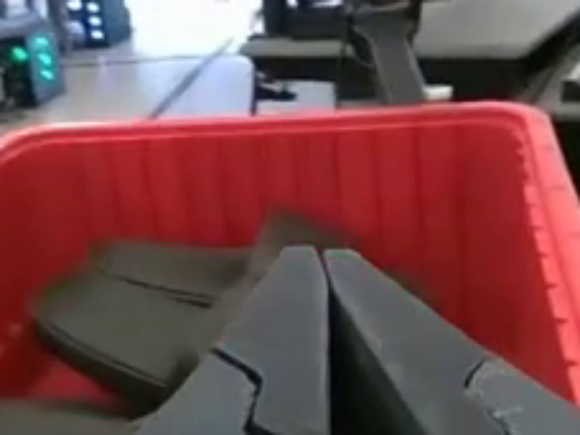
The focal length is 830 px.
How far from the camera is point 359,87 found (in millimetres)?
1188

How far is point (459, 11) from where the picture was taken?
54.41 inches

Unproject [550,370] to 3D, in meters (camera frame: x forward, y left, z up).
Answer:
(0.361, -0.109, -0.063)

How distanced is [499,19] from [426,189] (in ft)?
2.399

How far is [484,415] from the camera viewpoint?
0.066 meters

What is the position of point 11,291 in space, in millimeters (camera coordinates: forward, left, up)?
(654, 223, -58)

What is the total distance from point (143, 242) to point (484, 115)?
285mm

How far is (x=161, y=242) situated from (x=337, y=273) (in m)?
0.585

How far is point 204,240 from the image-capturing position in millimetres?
695

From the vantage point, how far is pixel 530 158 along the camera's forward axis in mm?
521

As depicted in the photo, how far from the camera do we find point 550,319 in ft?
1.209

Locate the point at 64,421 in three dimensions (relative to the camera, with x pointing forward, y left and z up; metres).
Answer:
(0.488, 0.132, -0.118)

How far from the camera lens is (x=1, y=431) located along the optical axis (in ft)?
1.564

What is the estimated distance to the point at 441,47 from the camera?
1170 mm

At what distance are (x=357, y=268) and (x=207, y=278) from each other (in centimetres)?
52.8

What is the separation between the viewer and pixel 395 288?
0.094 meters
